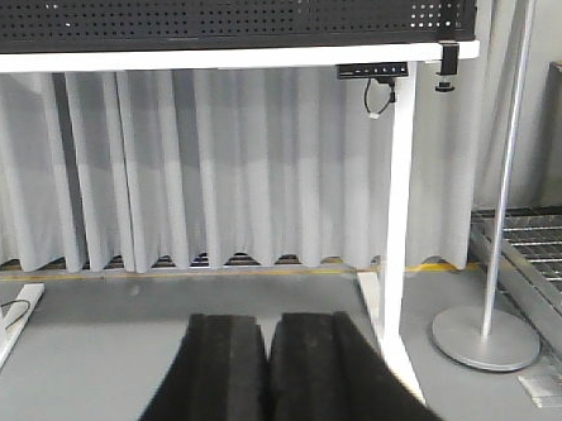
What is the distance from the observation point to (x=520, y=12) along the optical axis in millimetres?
1860

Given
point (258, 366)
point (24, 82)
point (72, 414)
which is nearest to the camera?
point (258, 366)

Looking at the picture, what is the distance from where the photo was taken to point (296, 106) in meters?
1.903

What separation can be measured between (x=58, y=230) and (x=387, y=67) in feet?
4.427

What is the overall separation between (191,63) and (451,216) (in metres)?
1.182

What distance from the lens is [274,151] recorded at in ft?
6.448

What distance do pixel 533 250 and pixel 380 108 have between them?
76.1 centimetres

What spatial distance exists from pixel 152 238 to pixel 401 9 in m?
1.226

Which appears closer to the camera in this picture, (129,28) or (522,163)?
(129,28)

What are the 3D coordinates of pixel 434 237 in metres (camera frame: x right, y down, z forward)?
(0.514, 0.089, 2.111)

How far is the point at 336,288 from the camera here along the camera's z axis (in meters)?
2.019

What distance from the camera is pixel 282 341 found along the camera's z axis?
10.6cm

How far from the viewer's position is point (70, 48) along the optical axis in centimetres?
111.9

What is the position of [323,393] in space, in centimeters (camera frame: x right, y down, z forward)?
(0.6, 2.7, 9.2)

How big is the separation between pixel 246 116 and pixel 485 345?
3.070ft

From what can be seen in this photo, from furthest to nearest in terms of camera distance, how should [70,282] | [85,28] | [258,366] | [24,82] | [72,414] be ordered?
[70,282], [24,82], [72,414], [85,28], [258,366]

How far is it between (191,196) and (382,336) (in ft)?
2.458

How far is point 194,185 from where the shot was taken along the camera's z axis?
2.007 metres

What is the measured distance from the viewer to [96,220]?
2001 mm

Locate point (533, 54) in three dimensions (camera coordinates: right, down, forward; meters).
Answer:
(0.804, -0.498, 2.011)

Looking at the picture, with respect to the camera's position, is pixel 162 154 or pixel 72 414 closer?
pixel 72 414

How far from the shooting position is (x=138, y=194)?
1967 millimetres

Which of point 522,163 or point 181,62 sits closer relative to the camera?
point 181,62
